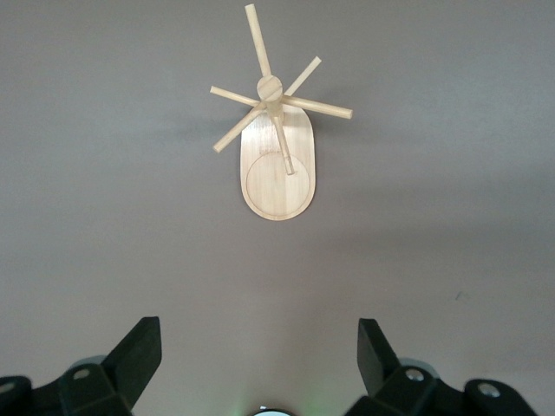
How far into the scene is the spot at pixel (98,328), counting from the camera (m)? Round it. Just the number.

0.69

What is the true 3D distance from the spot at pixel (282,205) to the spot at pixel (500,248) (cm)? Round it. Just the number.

43

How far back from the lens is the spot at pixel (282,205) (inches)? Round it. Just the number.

25

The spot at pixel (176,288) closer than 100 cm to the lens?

yes

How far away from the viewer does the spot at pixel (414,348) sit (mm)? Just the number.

689

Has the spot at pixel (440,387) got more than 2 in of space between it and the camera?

yes

